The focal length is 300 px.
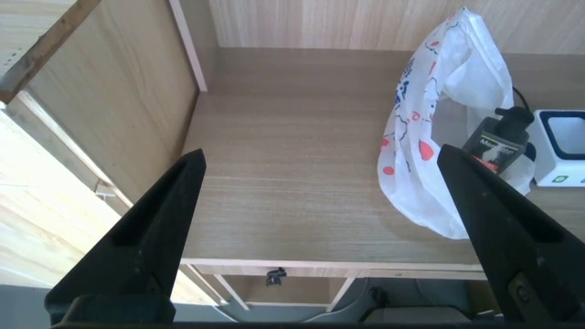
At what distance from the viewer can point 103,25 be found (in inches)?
12.69

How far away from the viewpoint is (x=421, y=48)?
48.7cm

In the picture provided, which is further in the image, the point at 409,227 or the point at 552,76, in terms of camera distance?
the point at 552,76

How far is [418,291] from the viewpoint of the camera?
1024 millimetres

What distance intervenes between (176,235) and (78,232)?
0.46 meters

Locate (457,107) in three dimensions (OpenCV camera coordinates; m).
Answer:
(0.309, -0.114, 0.542)

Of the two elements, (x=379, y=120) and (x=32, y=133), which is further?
(x=379, y=120)

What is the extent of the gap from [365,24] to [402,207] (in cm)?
38.9

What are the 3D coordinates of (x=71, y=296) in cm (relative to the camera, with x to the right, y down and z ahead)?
(-4.7, 2.8, 6.8)

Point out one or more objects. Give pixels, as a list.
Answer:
- bag [439, 137]

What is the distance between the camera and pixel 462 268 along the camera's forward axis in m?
0.40

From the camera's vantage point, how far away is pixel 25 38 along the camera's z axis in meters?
0.25

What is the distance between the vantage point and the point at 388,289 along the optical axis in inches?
40.57

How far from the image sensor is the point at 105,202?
1.189 feet

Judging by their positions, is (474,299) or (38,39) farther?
(474,299)

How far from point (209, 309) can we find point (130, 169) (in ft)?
2.51

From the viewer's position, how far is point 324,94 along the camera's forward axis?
573mm

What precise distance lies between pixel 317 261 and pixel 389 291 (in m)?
0.76
